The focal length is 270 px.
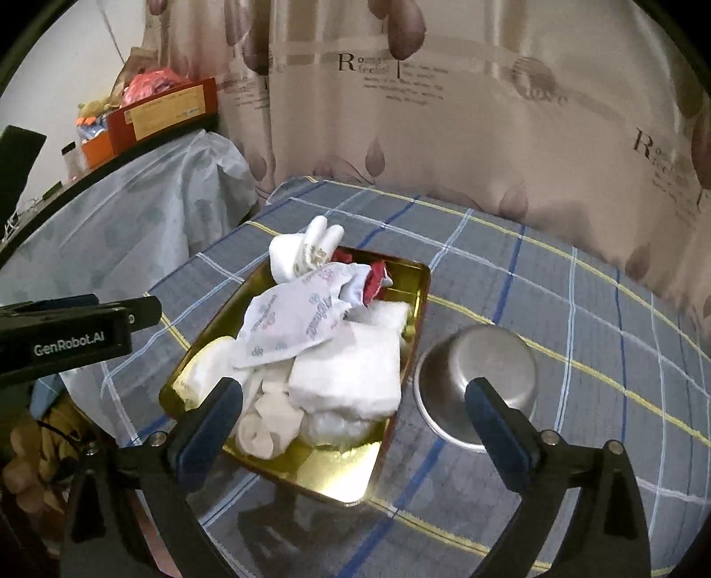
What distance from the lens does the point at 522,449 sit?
0.198 ft

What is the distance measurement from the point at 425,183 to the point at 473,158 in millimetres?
115

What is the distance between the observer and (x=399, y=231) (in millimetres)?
410

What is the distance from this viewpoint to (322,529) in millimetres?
144

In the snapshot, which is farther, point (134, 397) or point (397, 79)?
point (397, 79)

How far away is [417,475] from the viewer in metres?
0.18

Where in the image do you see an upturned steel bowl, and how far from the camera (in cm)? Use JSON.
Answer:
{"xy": [478, 369], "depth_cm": 19.7}

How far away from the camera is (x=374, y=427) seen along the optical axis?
18.9 cm

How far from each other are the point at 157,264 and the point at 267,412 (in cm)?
73.7

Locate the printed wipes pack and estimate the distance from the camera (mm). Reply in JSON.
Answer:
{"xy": [295, 322], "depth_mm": 180}

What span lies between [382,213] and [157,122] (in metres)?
0.68

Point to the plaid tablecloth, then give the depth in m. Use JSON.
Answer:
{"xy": [577, 311], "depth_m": 0.285}

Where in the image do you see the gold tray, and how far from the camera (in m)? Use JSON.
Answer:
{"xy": [413, 284], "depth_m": 0.299}

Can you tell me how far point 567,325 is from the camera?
27.1 centimetres

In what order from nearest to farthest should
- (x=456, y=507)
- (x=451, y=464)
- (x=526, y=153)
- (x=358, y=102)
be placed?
(x=456, y=507), (x=451, y=464), (x=526, y=153), (x=358, y=102)

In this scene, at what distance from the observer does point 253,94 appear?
16.59 inches

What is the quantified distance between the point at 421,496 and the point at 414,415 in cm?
7.2

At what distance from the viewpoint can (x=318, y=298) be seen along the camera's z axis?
18.9 cm

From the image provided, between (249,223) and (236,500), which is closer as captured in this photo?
(236,500)

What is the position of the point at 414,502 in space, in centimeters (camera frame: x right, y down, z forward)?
(4.5, 14.9, 15.9)

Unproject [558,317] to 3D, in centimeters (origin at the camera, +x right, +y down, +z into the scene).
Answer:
(26.3, 2.0, 28.1)
